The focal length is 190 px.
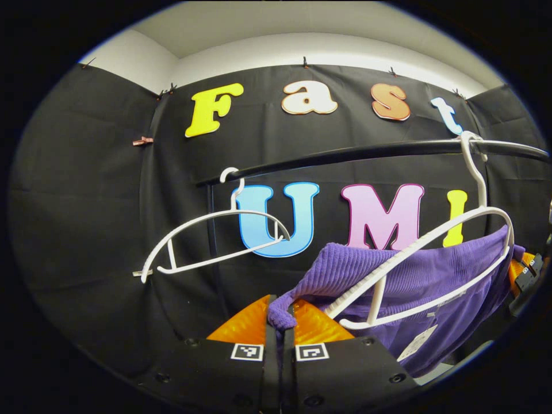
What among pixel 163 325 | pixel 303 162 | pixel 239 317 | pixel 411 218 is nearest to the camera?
pixel 239 317

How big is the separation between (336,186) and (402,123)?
0.50 meters

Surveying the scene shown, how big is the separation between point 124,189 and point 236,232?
644mm

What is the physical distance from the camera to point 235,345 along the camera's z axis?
0.06 metres

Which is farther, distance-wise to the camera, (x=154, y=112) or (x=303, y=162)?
(x=154, y=112)

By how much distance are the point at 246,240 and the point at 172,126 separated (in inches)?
31.63

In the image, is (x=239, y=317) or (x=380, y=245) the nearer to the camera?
(x=239, y=317)

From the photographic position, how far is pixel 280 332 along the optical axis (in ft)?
0.27

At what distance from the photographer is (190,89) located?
817mm

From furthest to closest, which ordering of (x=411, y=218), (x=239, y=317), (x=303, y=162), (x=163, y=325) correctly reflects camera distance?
(x=163, y=325) > (x=411, y=218) > (x=303, y=162) > (x=239, y=317)

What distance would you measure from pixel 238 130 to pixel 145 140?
0.56 metres

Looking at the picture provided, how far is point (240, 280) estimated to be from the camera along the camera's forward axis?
76.0cm

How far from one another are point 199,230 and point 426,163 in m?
1.09

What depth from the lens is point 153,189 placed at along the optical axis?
31.89 inches

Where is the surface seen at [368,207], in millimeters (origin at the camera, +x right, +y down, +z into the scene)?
(356, 0, 648)

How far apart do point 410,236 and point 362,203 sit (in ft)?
0.89

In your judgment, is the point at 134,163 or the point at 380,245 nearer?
the point at 380,245

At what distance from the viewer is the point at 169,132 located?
0.81 m

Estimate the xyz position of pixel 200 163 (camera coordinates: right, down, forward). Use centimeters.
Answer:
(-35.2, -22.9, 78.3)

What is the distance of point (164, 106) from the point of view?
83.1cm

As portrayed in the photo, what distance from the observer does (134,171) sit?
0.75 metres

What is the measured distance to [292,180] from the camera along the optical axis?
28.24 inches

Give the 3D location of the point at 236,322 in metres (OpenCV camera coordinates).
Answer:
(-0.025, 0.080, 0.091)
